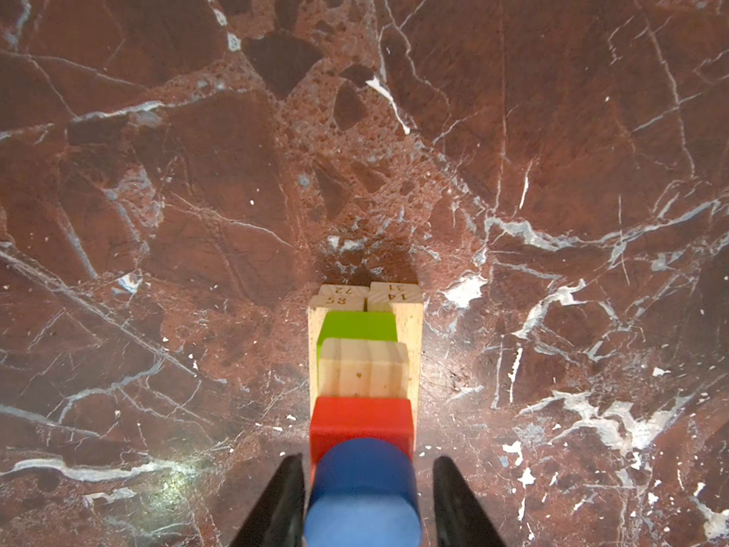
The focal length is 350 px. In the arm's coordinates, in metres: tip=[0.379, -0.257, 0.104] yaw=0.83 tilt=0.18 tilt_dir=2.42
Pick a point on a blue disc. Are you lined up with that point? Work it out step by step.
Blue disc: at (362, 529)
Spot straight below the gripper: (369, 482)
Error right in the picture ≈ -0.001 m
Error up in the picture ≈ -0.005 m
Picture right, in the arm's axes = (cos(yaw), sin(yaw)) = (cos(0.83), sin(0.83)) = (0.675, 0.738)
Picture up, in the arm's axes = (-sin(yaw), cos(yaw)) = (-0.738, 0.675)
Move = error right · picture right + error up · picture up = -0.001 · (0.675, 0.738) + (-0.005) · (-0.738, 0.675) = (0.003, -0.004) m
Target = tip + move = (0.379, -0.257) + (0.003, -0.004) = (0.382, -0.261) m
Distance to move = √(0.003² + (-0.004)²) = 0.005 m
Lined up (within 0.02 m)? 0.005 < 0.02, so yes
